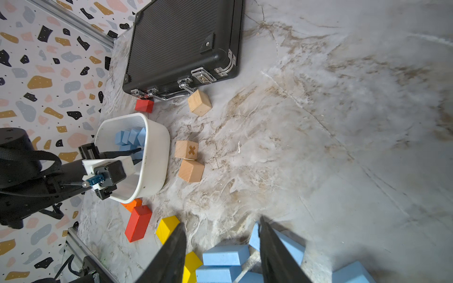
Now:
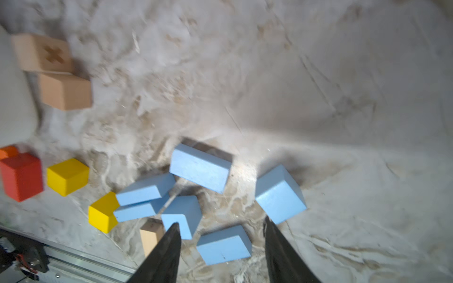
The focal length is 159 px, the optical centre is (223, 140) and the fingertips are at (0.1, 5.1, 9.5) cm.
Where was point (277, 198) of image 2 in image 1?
out of view
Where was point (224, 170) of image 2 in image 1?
[299, 252]
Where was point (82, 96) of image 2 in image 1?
[198, 174]
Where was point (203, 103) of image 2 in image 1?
[281, 191]
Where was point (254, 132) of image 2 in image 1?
[326, 222]
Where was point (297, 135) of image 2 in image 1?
[372, 233]
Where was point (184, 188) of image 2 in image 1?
[256, 264]
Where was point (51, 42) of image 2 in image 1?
[193, 144]
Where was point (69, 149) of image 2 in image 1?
[174, 208]
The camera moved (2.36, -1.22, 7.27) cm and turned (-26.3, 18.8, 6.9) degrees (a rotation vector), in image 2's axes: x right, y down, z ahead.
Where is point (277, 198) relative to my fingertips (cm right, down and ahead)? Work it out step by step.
Same point in image 1: out of view, so can't triangulate
Estimated depth ≈ 13.0 cm
Right of the camera ≈ 4.5 cm
Down from the camera ≈ 4.4 cm
From the fingertips = (right, down, depth) − fingertips = (4.5, 4.4, 13.0) − (0.1, 5.1, 9.5) = (4.4, -0.7, 3.5) cm
Between the fingers? no
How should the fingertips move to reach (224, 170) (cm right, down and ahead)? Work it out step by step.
Same point in image 1: (299, 252)
Lens distortion: small
Without the rotation = (299, 252) rotated by (26.3, -18.8, -6.9) degrees = (240, 155)
Parallax in x = 240 − 224 = 16 px
Pixels from centre = 240 − 223 = 17 px
Depth = (focal length × move right − pixels from centre × move ahead) / parallax = (159 × 2.36 − 17 × 7.27) / 16 = (375.24 − 123.59) / 16 = 251.65 / 16 = 15.7 cm
Right of the camera ≈ 0.2 cm
Down from the camera ≈ 2.7 cm
From the fingertips = (right, down, depth) − fingertips = (0.2, 2.7, 15.7) − (0.1, 5.1, 9.5) = (0.1, -2.4, 6.2) cm
Between the fingers? no
